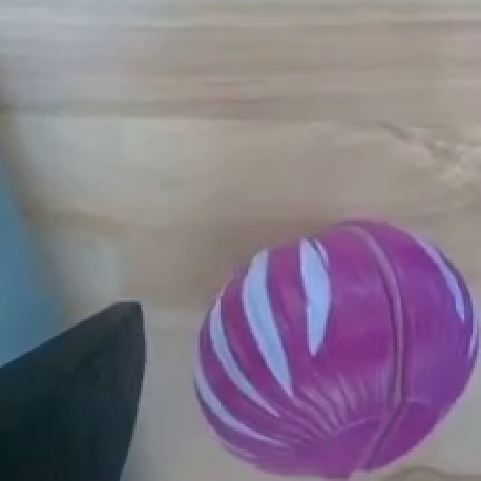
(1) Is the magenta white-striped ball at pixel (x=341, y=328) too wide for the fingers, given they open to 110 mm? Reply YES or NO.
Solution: NO
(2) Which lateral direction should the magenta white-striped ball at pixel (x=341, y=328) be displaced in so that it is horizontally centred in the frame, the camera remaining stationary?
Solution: left
